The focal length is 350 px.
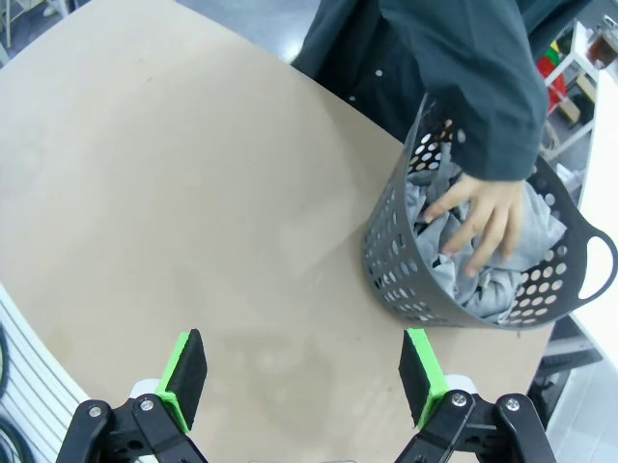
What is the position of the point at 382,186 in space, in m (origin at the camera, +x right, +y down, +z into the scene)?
(0.113, -0.083, 0.520)

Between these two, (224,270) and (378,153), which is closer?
(224,270)

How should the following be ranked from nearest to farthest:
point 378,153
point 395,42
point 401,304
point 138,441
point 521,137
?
point 138,441 < point 521,137 < point 401,304 < point 395,42 < point 378,153

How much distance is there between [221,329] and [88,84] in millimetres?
483

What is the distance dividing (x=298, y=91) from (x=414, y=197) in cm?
28.3

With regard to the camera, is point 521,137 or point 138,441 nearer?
point 138,441

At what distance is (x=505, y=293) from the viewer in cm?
36.4

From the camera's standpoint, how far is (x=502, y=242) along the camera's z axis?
13.48 inches

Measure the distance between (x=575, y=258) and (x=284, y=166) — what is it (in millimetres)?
416

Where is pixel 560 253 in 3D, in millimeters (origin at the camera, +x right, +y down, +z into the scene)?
(320, 15, 365)

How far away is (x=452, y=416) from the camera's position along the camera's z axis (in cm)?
8.1

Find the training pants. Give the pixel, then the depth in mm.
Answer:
[542,232], 355 mm

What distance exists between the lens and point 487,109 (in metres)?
0.275

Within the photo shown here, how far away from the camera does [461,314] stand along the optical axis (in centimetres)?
28.9

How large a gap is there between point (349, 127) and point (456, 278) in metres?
0.300

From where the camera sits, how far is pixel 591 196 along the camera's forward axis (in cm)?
65.1

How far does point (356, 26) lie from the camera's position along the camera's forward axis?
0.466 m

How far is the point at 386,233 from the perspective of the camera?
342 mm
